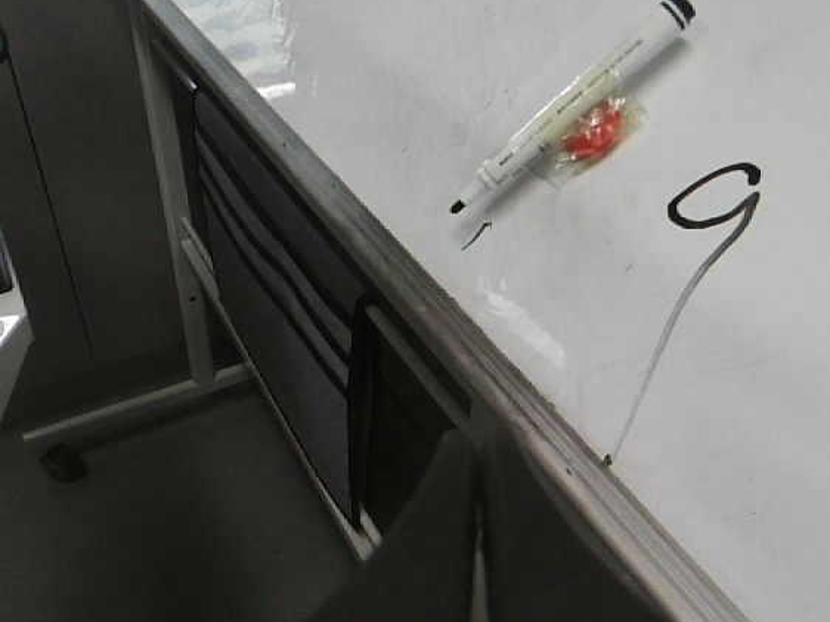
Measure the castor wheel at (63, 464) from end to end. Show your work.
Actual span ≈ 6.9 cm
Edges: (48, 449), (78, 479)
Span in pixels = sqrt((78 - 48)^2 + (479 - 449)^2) = 42 px
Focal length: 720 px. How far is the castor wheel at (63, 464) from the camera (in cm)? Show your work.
Distance = focal length * actual span / span in pixels = 720 * 6.9 / 42 = 118.3 cm
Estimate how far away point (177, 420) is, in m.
1.318
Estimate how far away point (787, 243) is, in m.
0.272
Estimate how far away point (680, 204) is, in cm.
30.2
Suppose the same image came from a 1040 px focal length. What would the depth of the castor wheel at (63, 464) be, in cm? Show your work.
Distance = focal length * actual span / span in pixels = 1040 * 6.9 / 42 = 170.9 cm
